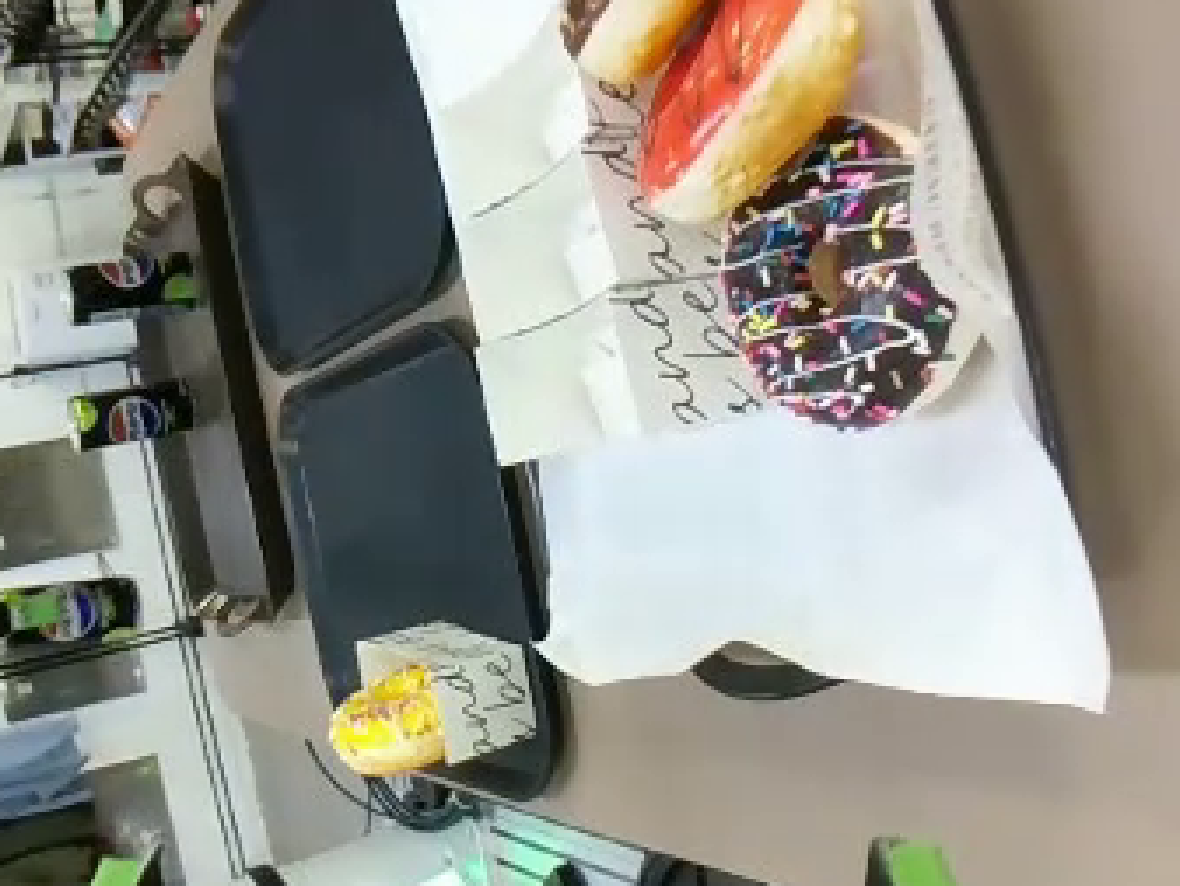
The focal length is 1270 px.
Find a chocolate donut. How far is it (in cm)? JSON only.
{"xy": [835, 302], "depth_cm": 34.8}
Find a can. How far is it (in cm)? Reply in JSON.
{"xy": [155, 411], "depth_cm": 111.5}
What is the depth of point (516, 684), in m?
0.648
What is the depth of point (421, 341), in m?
0.702
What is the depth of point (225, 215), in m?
0.981
